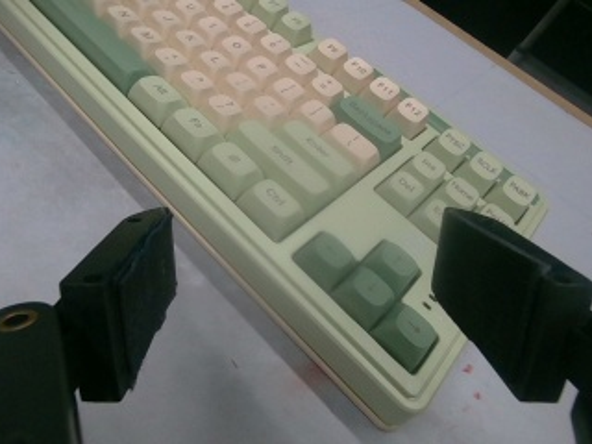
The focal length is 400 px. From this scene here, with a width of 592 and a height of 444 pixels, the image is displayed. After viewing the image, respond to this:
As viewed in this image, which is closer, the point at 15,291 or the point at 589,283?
the point at 589,283

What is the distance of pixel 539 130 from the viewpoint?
34.6 centimetres

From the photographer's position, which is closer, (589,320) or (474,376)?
(589,320)

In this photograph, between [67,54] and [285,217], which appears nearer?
[285,217]

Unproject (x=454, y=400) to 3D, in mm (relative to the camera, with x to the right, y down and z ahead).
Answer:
(62, 70, 161)

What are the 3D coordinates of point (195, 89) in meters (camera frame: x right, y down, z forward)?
(-0.044, -0.058, 0.174)

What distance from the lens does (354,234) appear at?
0.164 metres

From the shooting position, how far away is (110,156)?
174 mm

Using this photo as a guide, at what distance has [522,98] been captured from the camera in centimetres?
37.7

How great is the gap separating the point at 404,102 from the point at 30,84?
184 mm

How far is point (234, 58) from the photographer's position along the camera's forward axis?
20.1cm

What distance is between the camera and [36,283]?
0.130 meters

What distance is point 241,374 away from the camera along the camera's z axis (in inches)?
5.41

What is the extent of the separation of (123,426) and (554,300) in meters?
0.115

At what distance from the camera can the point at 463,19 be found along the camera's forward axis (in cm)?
154.8

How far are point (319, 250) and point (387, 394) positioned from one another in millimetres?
52

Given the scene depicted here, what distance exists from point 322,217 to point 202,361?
0.071m

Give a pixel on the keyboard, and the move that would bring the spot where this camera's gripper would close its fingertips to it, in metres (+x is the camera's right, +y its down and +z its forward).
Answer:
(252,139), offset (-0.021, -0.041, 0.054)
